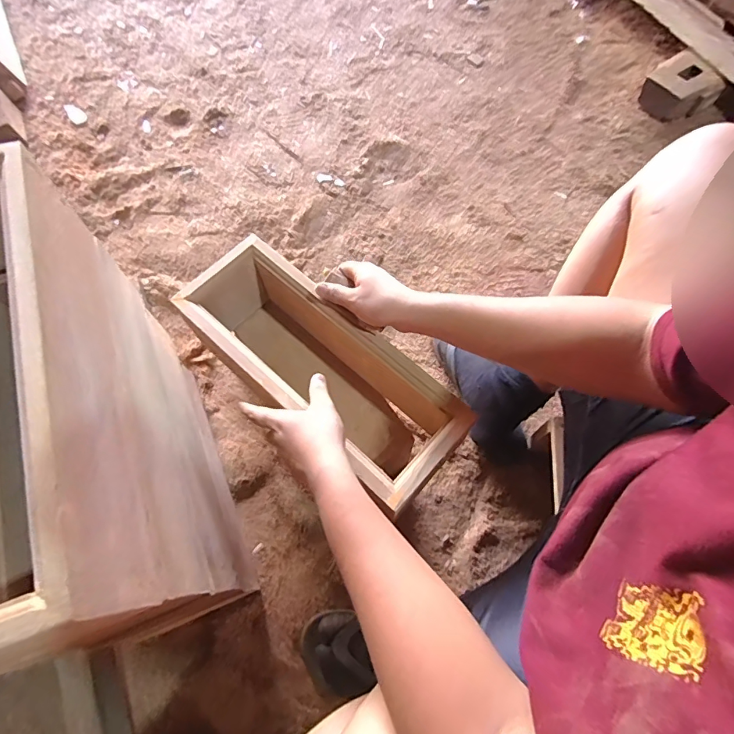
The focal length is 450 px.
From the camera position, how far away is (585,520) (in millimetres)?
320

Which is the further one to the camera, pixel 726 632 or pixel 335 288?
pixel 335 288

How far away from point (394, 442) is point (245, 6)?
1.344 metres

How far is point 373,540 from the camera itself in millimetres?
384

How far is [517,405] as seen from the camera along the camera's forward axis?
2.262ft

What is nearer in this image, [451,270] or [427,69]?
[451,270]

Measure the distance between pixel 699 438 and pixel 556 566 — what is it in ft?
0.424

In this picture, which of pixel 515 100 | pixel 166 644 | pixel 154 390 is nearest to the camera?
pixel 154 390

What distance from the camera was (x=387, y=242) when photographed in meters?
0.945

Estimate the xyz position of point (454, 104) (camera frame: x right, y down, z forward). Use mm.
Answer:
(220, -659, 1122)

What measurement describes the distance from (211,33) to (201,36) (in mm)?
30

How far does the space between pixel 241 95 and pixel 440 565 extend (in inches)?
45.96

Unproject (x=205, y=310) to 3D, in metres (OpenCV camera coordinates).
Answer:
(-0.210, -0.074, 0.581)

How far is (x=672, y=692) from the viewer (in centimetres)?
20.0

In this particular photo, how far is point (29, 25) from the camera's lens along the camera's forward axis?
118.0 cm

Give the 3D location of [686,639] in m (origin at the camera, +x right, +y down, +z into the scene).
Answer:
(0.158, 0.135, 0.222)

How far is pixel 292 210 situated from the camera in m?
0.980

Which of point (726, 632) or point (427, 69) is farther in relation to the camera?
point (427, 69)

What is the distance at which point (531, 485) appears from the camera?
72.3cm

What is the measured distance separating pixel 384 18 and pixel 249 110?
0.494 m

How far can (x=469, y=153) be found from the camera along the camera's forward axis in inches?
40.91

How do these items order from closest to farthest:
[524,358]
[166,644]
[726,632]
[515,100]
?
1. [726,632]
2. [524,358]
3. [166,644]
4. [515,100]

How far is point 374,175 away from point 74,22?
963 mm
